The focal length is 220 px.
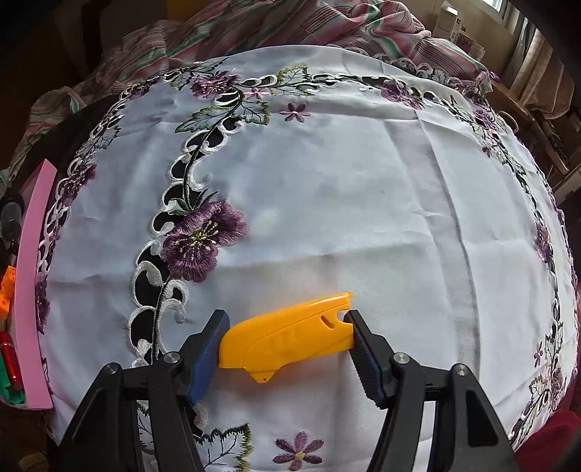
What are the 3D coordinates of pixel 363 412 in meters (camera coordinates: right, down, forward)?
(0.045, 0.092, 0.100)

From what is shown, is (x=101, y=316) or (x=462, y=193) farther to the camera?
(x=462, y=193)

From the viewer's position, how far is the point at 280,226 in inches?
5.66

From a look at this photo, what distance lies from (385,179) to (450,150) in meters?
0.117

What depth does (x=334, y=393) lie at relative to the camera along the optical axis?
106 millimetres

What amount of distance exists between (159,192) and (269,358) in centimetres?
14.7

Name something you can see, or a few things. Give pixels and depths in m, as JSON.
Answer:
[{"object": "white flowered tablecloth", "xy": [362, 199], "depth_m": 0.152}, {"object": "yellow plastic cutter", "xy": [287, 336], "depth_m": 0.097}]

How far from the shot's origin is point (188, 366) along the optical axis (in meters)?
0.072

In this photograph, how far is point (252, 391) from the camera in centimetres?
10.7

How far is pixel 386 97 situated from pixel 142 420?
1.262 feet

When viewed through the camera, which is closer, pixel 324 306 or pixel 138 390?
pixel 138 390

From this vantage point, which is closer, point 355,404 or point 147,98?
point 355,404

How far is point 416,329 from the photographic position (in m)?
0.118

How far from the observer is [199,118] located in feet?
0.609

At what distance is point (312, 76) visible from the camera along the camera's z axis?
215mm

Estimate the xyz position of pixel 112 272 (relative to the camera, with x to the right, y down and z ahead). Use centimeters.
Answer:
(-12.8, 1.4, 12.8)

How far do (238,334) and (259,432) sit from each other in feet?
0.212

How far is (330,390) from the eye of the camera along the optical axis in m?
0.107
